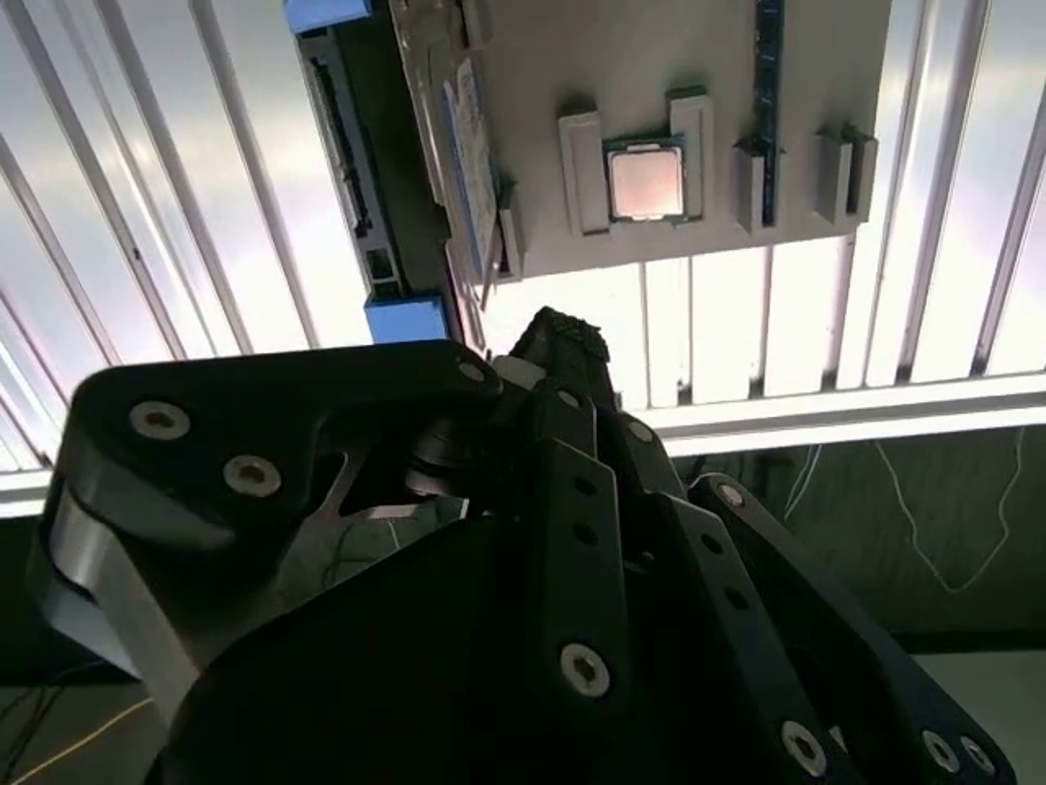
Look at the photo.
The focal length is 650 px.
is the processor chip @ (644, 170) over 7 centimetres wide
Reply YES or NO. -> NO
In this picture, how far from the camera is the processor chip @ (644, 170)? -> 286 millimetres
